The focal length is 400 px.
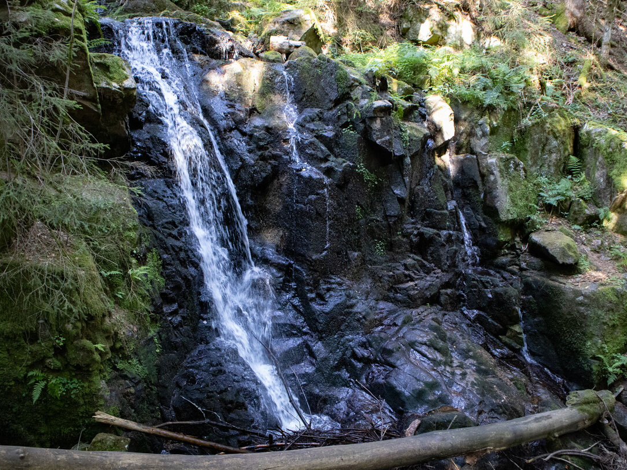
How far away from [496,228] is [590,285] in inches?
86.2

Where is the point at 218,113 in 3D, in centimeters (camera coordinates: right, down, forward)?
(-183, -237, 798)

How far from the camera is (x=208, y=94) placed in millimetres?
8177

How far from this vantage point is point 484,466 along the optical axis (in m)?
4.57

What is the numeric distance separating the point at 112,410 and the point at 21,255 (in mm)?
1717

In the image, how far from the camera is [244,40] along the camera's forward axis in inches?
365

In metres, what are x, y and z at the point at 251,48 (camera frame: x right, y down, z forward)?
(-1.39, -4.22, 9.21)

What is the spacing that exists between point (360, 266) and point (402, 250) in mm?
1131

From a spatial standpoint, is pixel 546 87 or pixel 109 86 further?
pixel 546 87

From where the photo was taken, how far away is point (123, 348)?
465 cm

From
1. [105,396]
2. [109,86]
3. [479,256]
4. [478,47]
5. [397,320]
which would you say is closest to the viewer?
[105,396]

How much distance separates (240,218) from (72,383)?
4190mm

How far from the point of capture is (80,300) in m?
4.07

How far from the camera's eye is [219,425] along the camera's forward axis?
4618 millimetres

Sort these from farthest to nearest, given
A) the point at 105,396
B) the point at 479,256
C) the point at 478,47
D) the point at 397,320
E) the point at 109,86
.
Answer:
the point at 478,47, the point at 479,256, the point at 397,320, the point at 109,86, the point at 105,396

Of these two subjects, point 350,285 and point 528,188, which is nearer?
point 350,285

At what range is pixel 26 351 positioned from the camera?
3775 millimetres

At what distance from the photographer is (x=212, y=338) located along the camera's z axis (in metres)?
6.18

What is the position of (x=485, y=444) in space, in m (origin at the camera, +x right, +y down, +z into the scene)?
(1.79, 2.18, 4.13)

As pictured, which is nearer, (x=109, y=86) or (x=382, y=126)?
(x=109, y=86)

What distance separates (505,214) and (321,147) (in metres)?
4.40

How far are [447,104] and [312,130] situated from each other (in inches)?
148

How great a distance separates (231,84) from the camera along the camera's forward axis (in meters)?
8.26
